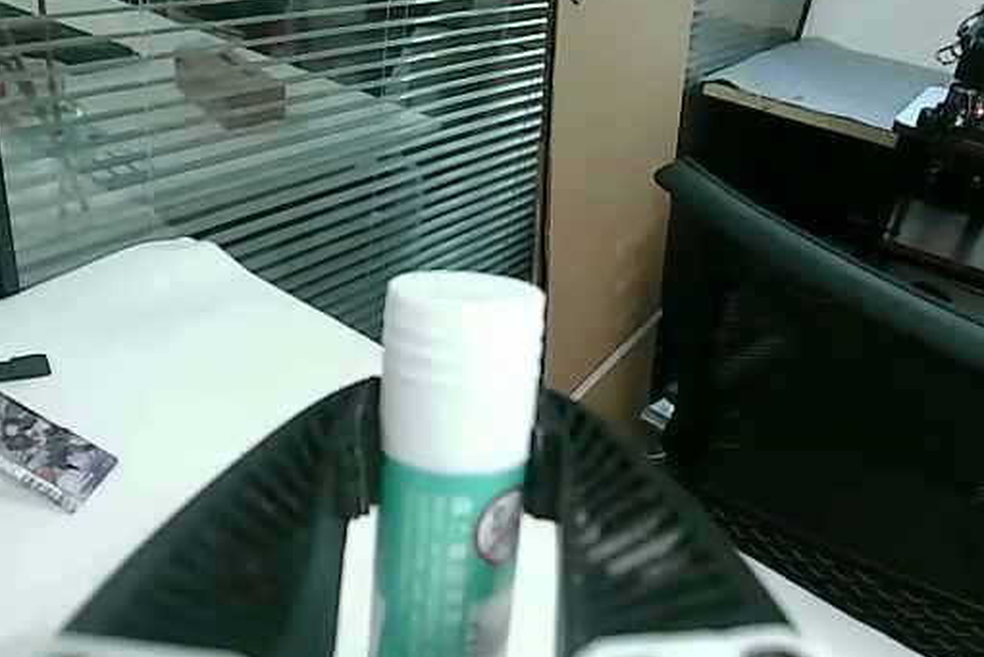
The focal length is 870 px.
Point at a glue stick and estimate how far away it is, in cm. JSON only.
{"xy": [465, 332], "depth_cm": 11.9}
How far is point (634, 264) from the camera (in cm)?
168.7
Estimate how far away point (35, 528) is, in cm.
54.1
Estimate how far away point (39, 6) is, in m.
0.710
